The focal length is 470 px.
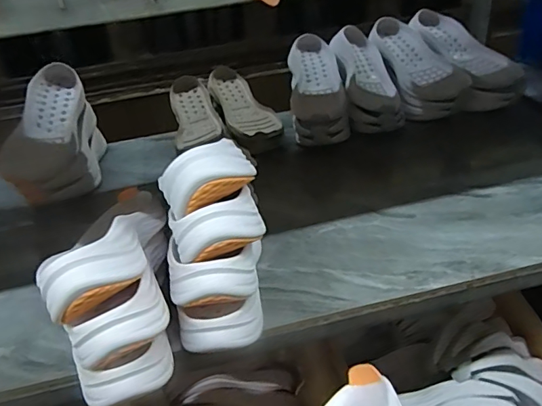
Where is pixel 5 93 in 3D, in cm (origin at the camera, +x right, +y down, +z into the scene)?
(-115.7, -48.0, 205.0)

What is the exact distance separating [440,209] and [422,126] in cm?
29.8

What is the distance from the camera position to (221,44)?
2.20m

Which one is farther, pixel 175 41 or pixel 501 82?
pixel 175 41

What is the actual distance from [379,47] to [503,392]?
2.425 ft

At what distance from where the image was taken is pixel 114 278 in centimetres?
41.0

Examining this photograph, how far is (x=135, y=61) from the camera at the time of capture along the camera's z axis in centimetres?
216.2

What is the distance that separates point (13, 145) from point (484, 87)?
91.5cm

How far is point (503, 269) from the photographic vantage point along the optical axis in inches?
23.51

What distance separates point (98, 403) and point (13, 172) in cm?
48.8

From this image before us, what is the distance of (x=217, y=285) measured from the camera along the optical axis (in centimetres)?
46.2

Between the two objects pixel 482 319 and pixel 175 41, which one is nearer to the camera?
pixel 482 319

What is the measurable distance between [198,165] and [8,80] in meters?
2.02

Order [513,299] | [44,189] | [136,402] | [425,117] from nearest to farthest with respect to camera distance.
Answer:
[44,189] → [425,117] → [513,299] → [136,402]

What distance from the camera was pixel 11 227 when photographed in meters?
0.81

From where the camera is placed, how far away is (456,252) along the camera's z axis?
63.2 centimetres

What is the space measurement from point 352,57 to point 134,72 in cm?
143.2

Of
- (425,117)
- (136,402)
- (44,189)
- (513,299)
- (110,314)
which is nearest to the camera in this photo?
(110,314)

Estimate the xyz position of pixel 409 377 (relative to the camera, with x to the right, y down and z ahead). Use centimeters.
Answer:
(30.2, 38.0, 101.5)

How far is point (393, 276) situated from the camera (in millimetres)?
603

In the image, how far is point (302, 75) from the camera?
97.3 centimetres

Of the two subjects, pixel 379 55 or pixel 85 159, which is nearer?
pixel 85 159

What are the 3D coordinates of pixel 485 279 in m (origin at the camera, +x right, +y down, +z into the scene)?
(0.270, 0.097, 0.591)
